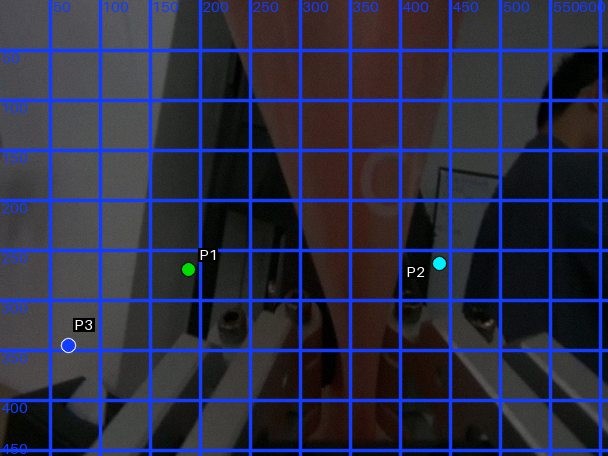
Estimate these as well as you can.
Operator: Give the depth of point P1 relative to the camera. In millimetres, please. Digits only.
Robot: 848
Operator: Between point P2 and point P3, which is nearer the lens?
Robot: point P3
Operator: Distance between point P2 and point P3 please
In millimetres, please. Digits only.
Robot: 2019
